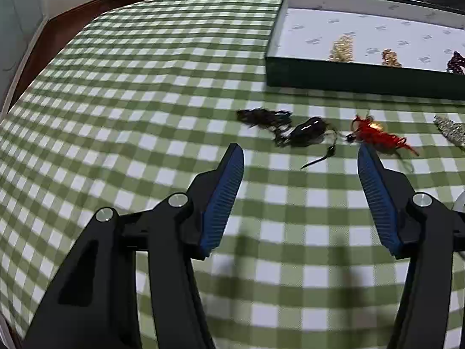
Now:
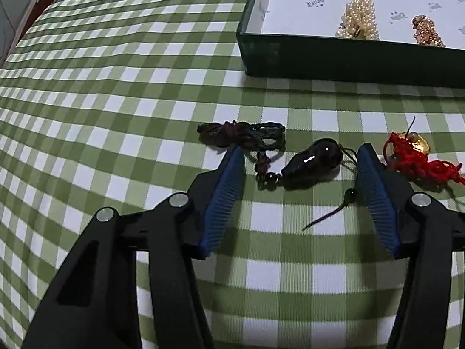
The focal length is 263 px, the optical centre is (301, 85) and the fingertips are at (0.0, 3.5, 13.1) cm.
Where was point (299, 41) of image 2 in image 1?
[303, 63]
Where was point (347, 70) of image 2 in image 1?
[332, 82]
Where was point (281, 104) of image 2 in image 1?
[289, 102]
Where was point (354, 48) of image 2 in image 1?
[339, 67]
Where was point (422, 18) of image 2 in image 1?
[388, 51]
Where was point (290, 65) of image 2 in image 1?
[296, 79]
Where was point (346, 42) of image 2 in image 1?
[331, 63]
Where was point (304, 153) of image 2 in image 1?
[303, 125]
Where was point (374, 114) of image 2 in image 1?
[349, 109]
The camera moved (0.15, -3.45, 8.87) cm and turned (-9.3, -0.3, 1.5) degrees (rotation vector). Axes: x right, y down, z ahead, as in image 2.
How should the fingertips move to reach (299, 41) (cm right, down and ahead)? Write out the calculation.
Same point in image 1: (303, 63)
Lens distortion: small
With the camera's turn undone = (303, 63) rotated by (9.3, 0.3, -1.5) degrees = (303, 19)
Disparity in y = 19 - 41 = -22 px
Pixels from centre = 19 - 85 = -66 px
Depth = (focal length * move down - pixels from centre * move ahead) / disparity = (263 * (-3.45) - (-66) * 8.87) / (-22) = (-907.35 - (-585.42)) / (-22) = -321.93 / (-22) = 14.6 cm
Right of the camera = (x - centre x) * depth / focal length = (299 - 301) * 14.6 / 263 = -0.1 cm
Down from the camera = (y - centre y) * depth / focal length = (41 - 85) * 14.6 / 263 = -2.4 cm
Offset = (right, down, depth) - fingertips = (-0.1, -2.4, 14.6) - (0.0, 3.5, 13.1) = (-0.1, -5.9, 1.5) cm
Is that point where the fingertips would close? no
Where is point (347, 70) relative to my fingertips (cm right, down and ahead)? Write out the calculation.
Same point in image 1: (332, 82)
Lens distortion: small
With the camera's turn undone = (332, 82) rotated by (9.3, 0.3, -1.5) degrees = (333, 38)
Disparity in y = 38 - 70 = -32 px
Pixels from centre = 38 - 85 = -47 px
Depth = (focal length * move down - pixels from centre * move ahead) / disparity = (263 * (-3.45) - (-47) * 8.87) / (-32) = (-907.35 - (-416.89)) / (-32) = -490.46 / (-32) = 15.3 cm
Right of the camera = (x - centre x) * depth / focal length = (347 - 301) * 15.3 / 263 = 2.7 cm
Down from the camera = (y - centre y) * depth / focal length = (70 - 85) * 15.3 / 263 = -0.9 cm
Offset = (right, down, depth) - fingertips = (2.7, -0.9, 15.3) - (0.0, 3.5, 13.1) = (2.7, -4.4, 2.2) cm
Is that point where the fingertips would close? no
